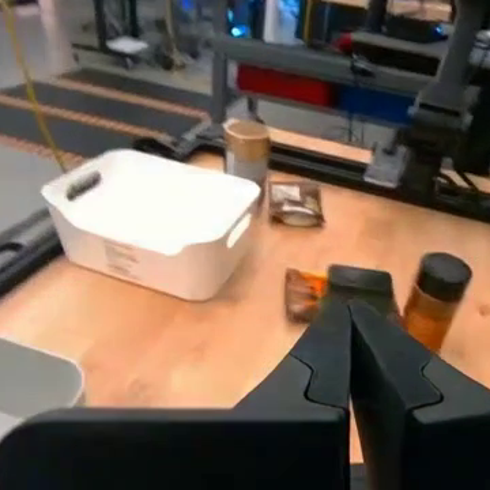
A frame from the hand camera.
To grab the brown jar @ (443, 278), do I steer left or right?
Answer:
right
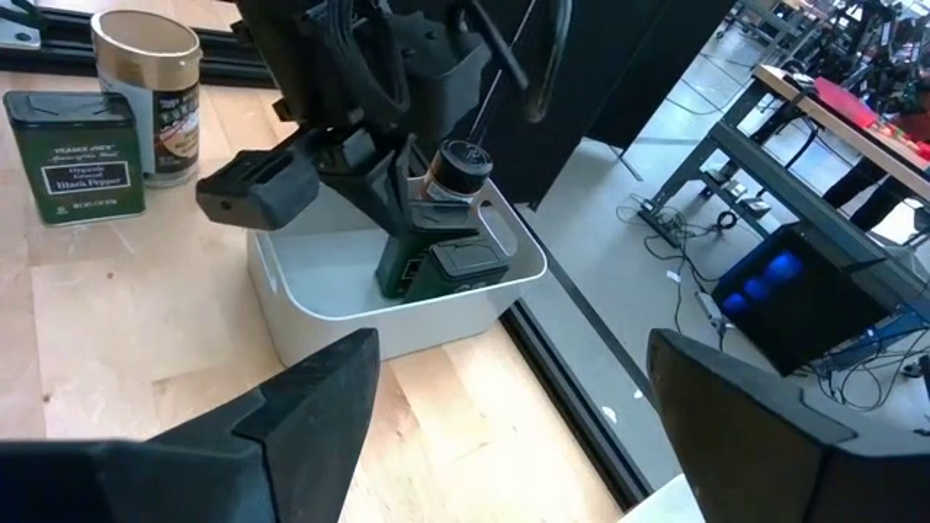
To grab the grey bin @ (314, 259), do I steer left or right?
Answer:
left
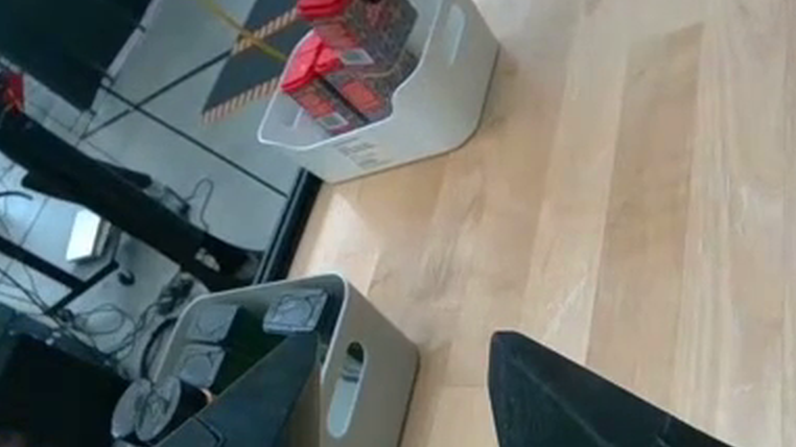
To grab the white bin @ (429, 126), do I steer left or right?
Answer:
right
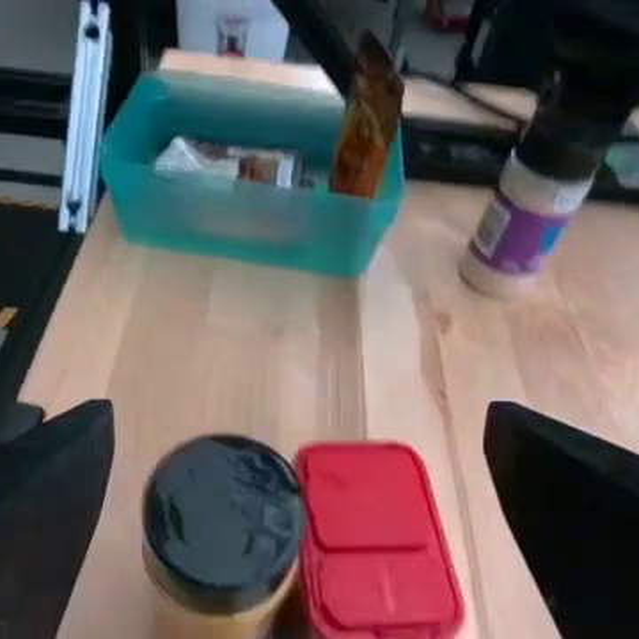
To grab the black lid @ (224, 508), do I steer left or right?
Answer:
left
